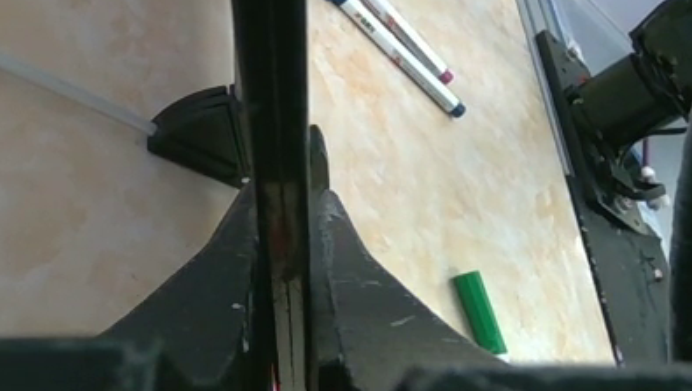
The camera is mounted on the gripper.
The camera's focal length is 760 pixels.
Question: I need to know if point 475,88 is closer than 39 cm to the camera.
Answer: No

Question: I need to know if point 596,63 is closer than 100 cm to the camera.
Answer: Yes

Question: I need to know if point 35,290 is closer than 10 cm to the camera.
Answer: No

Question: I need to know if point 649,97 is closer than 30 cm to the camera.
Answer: No

